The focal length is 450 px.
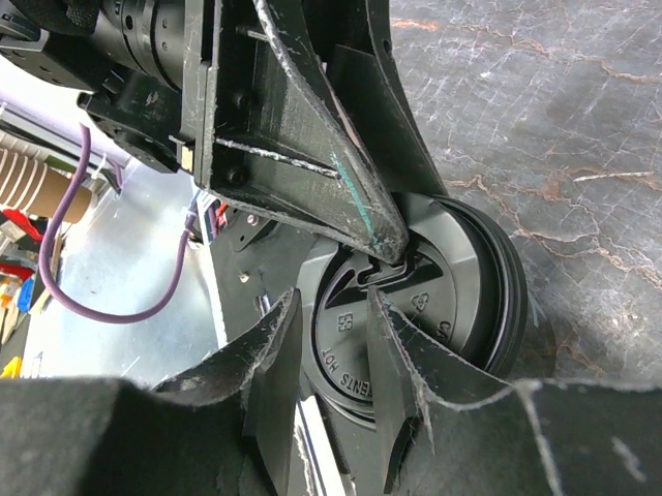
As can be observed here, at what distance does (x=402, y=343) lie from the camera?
0.318 feet

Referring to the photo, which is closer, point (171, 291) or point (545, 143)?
point (545, 143)

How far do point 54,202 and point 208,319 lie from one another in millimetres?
509

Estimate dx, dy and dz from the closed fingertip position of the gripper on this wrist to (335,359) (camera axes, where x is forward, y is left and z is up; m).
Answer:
(0.018, -0.001, -0.024)

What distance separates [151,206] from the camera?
60.1 centimetres

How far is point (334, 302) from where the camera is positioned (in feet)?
0.575

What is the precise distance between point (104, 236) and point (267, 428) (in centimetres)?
69.3

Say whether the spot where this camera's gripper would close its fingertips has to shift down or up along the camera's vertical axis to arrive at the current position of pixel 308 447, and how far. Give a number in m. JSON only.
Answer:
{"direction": "down", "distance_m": 0.108}

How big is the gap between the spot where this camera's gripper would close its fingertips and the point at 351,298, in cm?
2.3

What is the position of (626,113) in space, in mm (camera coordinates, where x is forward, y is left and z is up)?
(226, -153, 70)

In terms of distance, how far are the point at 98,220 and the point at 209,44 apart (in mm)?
657

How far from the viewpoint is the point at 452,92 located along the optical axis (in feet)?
1.030

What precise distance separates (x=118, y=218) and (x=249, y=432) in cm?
68.7

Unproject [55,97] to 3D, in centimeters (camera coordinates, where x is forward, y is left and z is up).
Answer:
(64.6, 39.6, 21.6)

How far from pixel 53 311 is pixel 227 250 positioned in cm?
45.8

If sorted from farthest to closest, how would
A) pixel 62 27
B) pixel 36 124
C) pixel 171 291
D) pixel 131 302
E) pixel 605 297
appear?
pixel 36 124 > pixel 131 302 > pixel 171 291 > pixel 62 27 > pixel 605 297

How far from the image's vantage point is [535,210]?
0.787ft

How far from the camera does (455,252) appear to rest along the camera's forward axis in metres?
0.142

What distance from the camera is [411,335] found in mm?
102

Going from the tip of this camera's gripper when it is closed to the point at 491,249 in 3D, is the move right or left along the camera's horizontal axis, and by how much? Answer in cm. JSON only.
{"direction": "right", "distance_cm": 5.0}

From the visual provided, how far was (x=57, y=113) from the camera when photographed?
66.2 centimetres

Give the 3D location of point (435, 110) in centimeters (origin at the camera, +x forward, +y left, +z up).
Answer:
(31.8, -7.5, 9.9)

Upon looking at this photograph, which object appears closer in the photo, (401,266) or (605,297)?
(401,266)

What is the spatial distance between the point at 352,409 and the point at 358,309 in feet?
0.118

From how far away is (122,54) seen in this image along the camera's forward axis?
217 millimetres

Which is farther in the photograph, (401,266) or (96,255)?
(96,255)

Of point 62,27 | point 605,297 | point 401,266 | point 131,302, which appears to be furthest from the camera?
point 131,302
